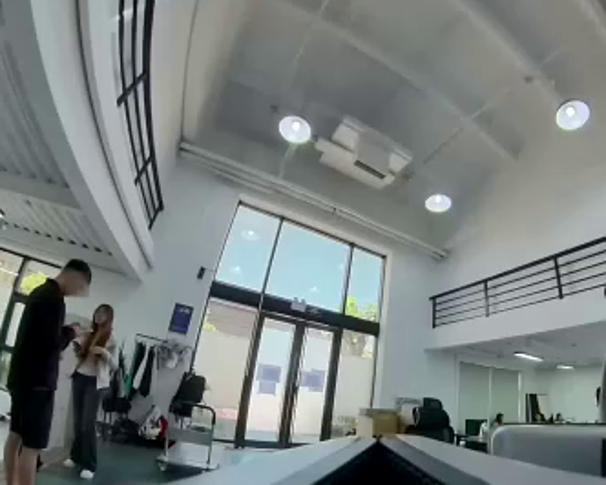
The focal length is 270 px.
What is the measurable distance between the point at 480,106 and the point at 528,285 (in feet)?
10.940

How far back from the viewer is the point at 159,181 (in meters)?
4.639

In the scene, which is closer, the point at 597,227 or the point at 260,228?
the point at 597,227

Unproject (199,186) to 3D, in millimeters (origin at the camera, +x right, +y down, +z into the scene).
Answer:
(-1914, -1054, 5279)

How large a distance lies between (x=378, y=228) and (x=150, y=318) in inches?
181.28

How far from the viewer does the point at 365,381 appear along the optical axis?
4.914 metres

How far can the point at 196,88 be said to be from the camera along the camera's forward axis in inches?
166.33

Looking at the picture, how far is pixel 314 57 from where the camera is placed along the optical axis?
4283mm

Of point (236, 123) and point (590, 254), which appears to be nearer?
point (590, 254)

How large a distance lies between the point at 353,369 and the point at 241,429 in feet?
7.770

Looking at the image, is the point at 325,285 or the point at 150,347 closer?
the point at 150,347

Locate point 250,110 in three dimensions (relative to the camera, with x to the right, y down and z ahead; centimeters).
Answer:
(-103.5, -250.1, 528.5)

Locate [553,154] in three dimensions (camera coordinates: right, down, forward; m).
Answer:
(4.527, -1.979, 3.869)

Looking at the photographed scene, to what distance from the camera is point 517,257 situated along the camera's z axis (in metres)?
4.022

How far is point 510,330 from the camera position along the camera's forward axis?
3593mm

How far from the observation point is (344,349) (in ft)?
16.731

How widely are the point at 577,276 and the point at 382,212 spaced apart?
4153mm

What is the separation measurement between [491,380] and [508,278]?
3.491 metres

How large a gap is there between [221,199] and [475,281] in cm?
520.5

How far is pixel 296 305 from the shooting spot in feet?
16.922

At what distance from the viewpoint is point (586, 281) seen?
106.15 inches
